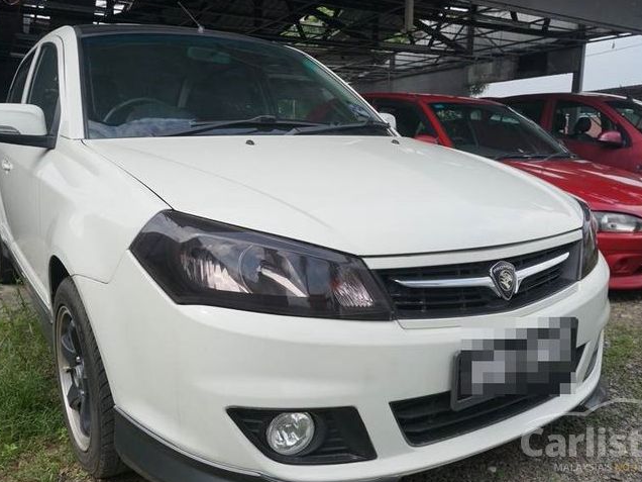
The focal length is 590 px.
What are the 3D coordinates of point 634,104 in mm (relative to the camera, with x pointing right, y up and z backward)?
(3158, 1373, -6168)

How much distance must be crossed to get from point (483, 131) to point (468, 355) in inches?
145

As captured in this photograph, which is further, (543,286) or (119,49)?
(119,49)

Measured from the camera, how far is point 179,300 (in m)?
1.40

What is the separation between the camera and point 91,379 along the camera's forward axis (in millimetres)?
1700

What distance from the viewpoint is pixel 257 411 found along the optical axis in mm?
1410

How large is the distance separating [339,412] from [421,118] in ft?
12.4

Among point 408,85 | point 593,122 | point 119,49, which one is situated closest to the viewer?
point 119,49

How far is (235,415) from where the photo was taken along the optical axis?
4.61 ft

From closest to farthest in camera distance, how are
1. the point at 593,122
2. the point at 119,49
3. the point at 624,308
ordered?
the point at 119,49, the point at 624,308, the point at 593,122

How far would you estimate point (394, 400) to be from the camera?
4.75 feet

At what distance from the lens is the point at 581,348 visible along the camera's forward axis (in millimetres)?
1886

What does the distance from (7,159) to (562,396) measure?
2.79 meters

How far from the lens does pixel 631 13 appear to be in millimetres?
8844

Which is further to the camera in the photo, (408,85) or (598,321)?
(408,85)

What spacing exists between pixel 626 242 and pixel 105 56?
316 centimetres

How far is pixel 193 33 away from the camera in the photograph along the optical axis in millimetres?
2766

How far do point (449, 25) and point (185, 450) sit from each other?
1105 cm

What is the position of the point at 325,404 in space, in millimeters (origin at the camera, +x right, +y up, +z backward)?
(10, -389, -1400)

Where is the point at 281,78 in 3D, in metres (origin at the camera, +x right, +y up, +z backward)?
(-0.19, 0.76, -2.78)

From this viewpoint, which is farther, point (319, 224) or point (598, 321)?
point (598, 321)

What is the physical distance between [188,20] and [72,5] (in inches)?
74.9

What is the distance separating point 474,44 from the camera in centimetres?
1314
